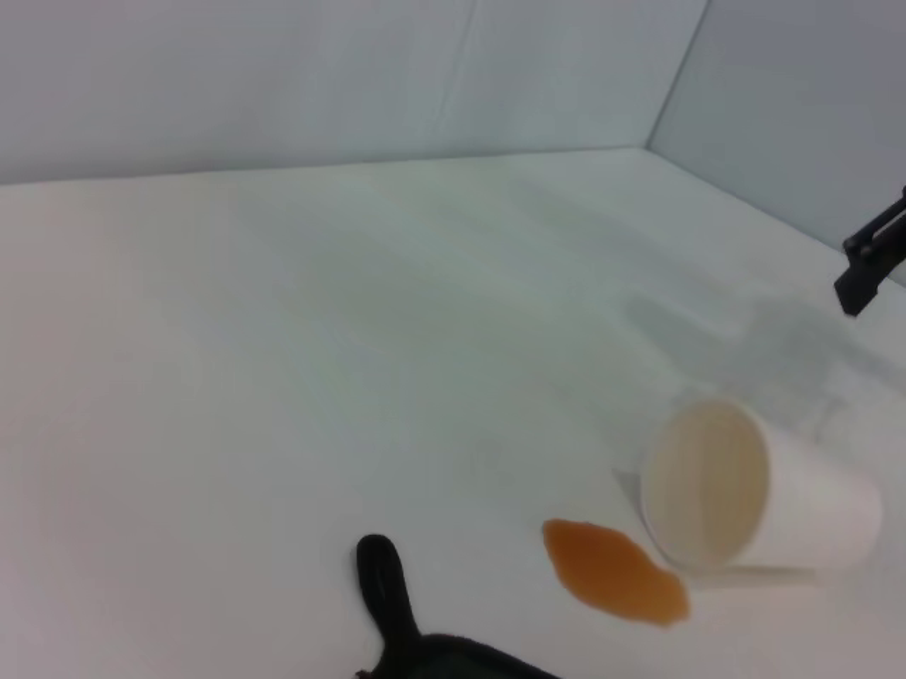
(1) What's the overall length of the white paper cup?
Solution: About 100 mm
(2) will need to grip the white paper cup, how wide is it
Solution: About 60 mm
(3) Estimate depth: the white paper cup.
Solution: About 357 mm
